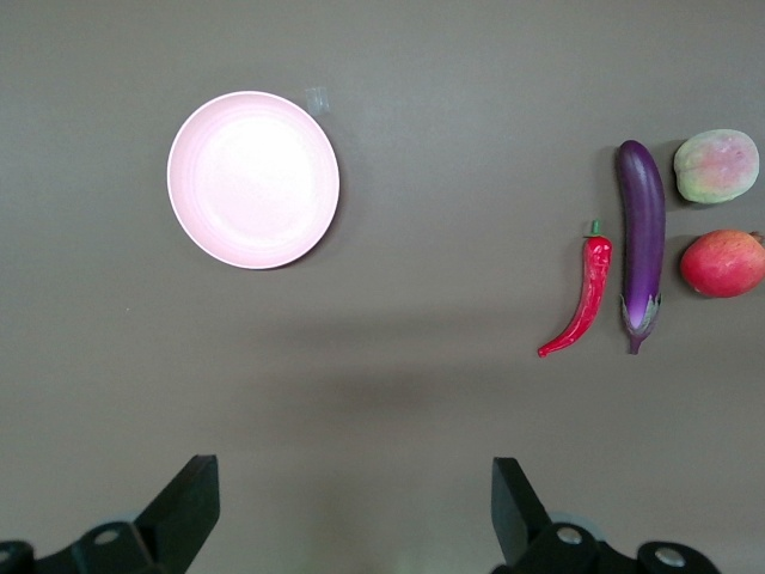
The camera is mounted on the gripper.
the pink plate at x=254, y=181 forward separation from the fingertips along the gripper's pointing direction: 0.39 m
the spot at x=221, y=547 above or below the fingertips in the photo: below
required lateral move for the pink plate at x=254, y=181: left
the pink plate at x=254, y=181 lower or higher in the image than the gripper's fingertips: higher
